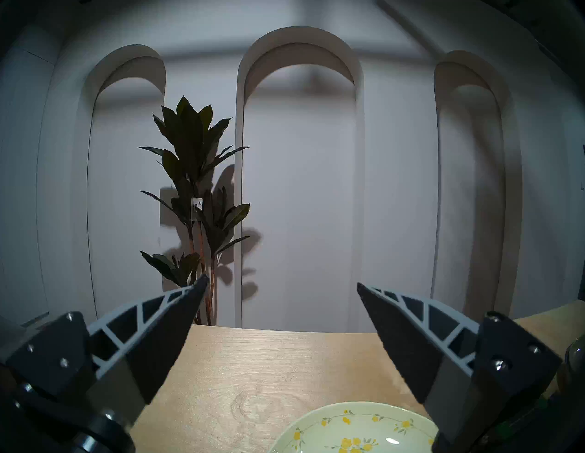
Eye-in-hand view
In this photo, does point (203, 374) lie less than 10cm from the point the shot was taken from? no
Is the pale yellow floral plate at pixel (355, 431) nearer to the point the photo was taken from than point (372, 24)? yes
Find the distance between point (218, 111) and the camera. (Unit: centimetres) Roughly is fine. It's roughly 130cm from the lens.
Depth to point (359, 16), please. (Unit: centimetres) Roughly is fine. Looks like 126cm.
